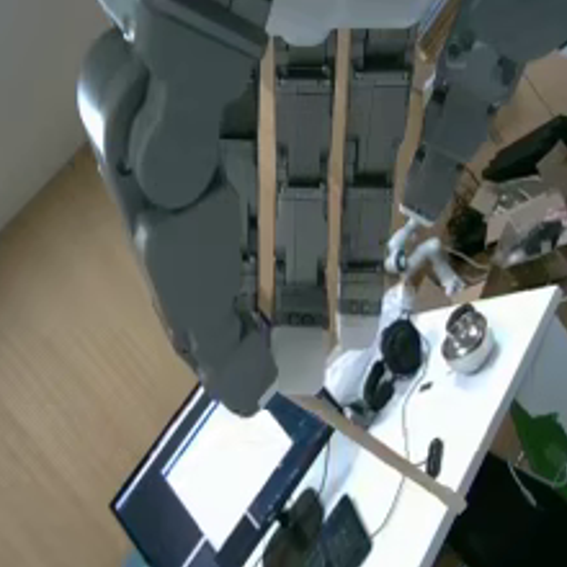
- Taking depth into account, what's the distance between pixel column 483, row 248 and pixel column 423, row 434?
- 2.27 m
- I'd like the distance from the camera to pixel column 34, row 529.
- 2.34 m
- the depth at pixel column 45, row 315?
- 2.43 m
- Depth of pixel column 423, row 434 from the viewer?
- 0.76 m
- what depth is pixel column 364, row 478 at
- 0.83 m
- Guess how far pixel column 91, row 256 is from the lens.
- 2.49 m
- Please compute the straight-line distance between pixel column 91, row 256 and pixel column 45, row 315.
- 0.43 m
